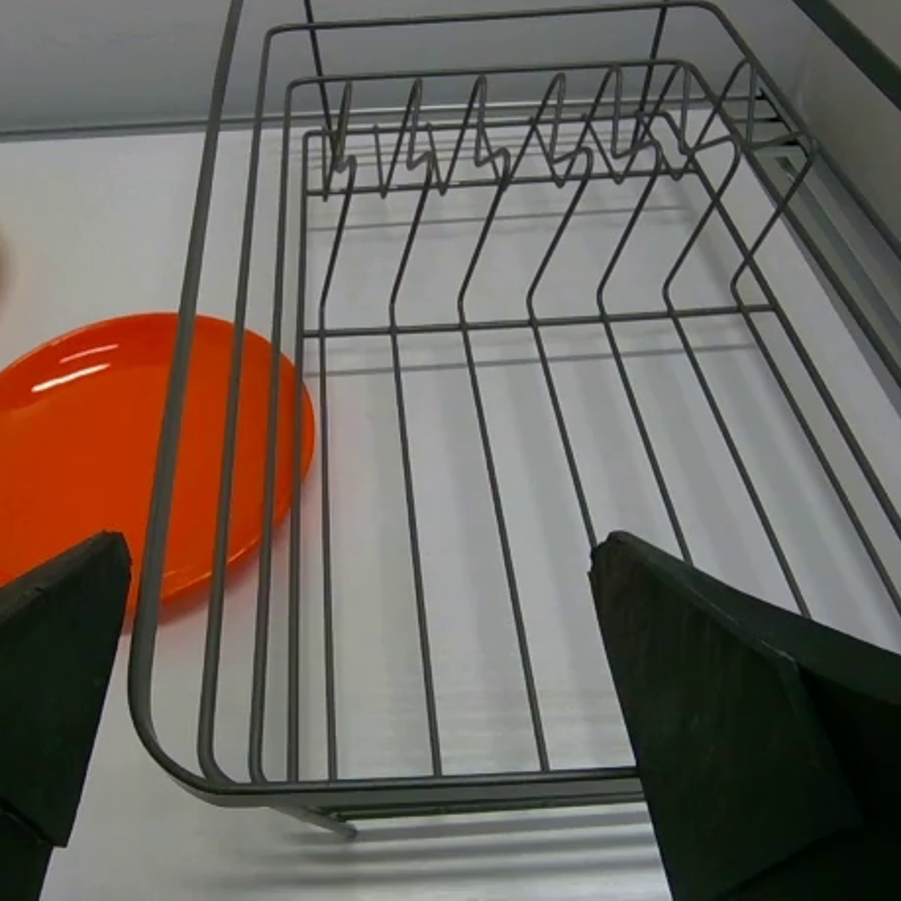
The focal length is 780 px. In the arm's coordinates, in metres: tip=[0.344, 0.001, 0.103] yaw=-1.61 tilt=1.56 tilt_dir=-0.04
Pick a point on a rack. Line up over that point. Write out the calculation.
Rack: pixel (519, 350)
Spot straight below the gripper: (392, 756)
Gap right in the image ≈ 0.062 m
Gap up in the image ≈ 0.177 m
Image right, in the arm's axes = (cos(yaw), sin(yaw)) = (cos(-1.61), sin(-1.61)) = (-0.039, -0.999)
Image up, in the arm's axes = (-sin(yaw), cos(yaw)) = (0.999, -0.039)
Move = gap right · image right + gap up · image up = 0.062 · (-0.039, -0.999) + 0.177 · (0.999, -0.039) = (0.174, -0.069) m
Target = tip + move = (0.344, 0.001) + (0.174, -0.069) = (0.518, -0.068) m
Length of the move = √(0.174² + (-0.069)²) = 0.187 m
Lined up already (within 0.02 m)? 0.187 ≥ 0.02, so no
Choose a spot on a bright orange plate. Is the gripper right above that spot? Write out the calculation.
Bright orange plate: pixel (69, 452)
Spot straight below the gripper: (392, 756)
Gap right in the image ≈ -0.130 m
Gap up in the image ≈ 0.124 m
Image right, in the arm's axes = (cos(yaw), sin(yaw)) = (cos(-1.61), sin(-1.61)) = (-0.039, -0.999)
Image up, in the arm's axes = (-sin(yaw), cos(yaw)) = (0.999, -0.039)
Move = gap right · image right + gap up · image up = -0.130 · (-0.039, -0.999) + 0.124 · (0.999, -0.039) = (0.129, 0.125) m
Target = tip + move = (0.344, 0.001) + (0.129, 0.125) = (0.473, 0.126) m
Length of the move = √(0.129² + 0.125²) = 0.180 m
Lined up (within 0.02 m)? 0.180 ≥ 0.02, so no
